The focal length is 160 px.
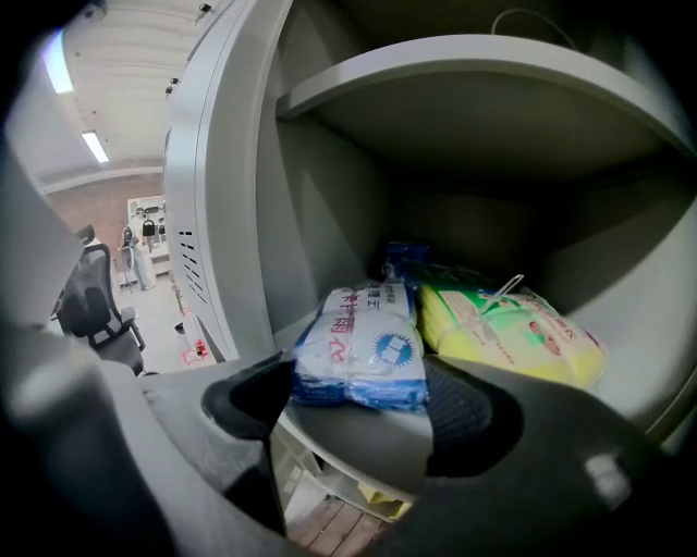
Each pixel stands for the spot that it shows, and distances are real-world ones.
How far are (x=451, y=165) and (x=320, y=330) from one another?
11.71 inches

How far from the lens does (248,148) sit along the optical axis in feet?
0.218

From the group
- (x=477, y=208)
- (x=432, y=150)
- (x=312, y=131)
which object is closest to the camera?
(x=312, y=131)

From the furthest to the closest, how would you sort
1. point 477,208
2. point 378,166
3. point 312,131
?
1. point 477,208
2. point 378,166
3. point 312,131

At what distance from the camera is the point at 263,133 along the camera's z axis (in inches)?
3.65

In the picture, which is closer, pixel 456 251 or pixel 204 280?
pixel 204 280

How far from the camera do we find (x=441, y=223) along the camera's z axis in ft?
1.181

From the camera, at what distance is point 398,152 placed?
20.1cm

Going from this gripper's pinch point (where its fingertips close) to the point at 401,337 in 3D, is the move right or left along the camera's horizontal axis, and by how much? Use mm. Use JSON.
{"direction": "right", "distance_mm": 36}

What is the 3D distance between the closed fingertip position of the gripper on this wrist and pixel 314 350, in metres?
0.026

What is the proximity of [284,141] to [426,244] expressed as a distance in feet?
0.957

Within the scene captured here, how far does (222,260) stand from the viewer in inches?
2.92

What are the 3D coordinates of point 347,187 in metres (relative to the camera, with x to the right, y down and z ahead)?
(-0.004, -0.114, 0.200)

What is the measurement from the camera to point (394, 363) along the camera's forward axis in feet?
0.259

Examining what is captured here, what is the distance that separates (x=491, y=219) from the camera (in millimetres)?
296

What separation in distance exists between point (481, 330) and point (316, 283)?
16.0 cm

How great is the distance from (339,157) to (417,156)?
0.119 meters

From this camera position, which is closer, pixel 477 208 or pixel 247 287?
pixel 247 287

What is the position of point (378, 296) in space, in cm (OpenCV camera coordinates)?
(2.0, 1.6, 11.7)

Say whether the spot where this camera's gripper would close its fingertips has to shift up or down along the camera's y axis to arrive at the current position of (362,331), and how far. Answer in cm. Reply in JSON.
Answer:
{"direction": "up", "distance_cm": 2.0}

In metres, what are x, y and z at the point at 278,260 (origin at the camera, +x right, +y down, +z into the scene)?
(-0.064, -0.013, 0.137)

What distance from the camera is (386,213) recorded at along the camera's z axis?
1.083 ft

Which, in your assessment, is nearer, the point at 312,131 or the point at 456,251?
the point at 312,131

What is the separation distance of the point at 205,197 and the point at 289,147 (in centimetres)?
9.3

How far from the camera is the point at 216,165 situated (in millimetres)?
58

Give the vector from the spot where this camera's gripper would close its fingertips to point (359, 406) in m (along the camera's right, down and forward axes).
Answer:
(0.012, 0.024, -0.026)

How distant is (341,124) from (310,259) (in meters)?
0.146
